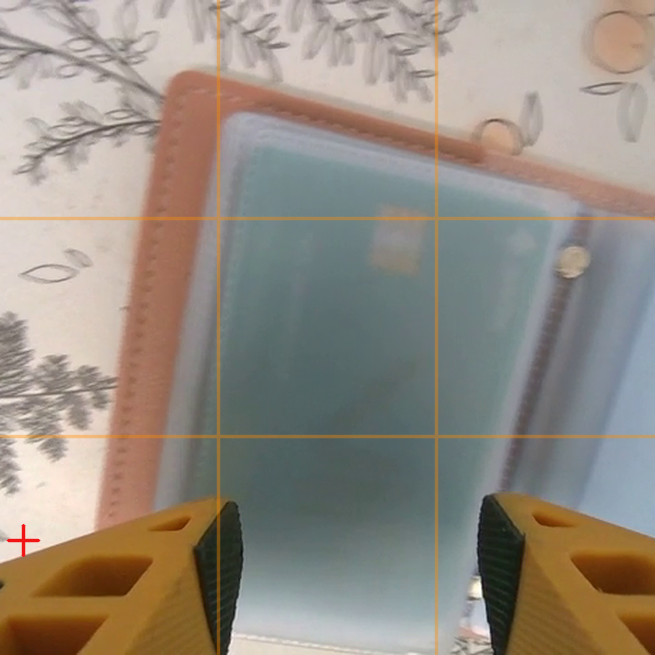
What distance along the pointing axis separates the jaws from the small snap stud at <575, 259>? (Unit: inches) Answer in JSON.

{"answer_in": 1.3}

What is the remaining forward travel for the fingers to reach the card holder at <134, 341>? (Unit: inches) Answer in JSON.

{"answer_in": 0.9}

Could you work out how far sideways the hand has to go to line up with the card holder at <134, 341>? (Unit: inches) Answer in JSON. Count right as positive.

{"right_in": -1.7}

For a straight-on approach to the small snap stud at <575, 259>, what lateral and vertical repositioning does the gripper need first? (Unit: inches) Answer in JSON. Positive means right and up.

{"right_in": 1.7, "up_in": 1.4}

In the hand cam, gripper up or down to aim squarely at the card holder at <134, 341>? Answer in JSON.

{"answer": "up"}

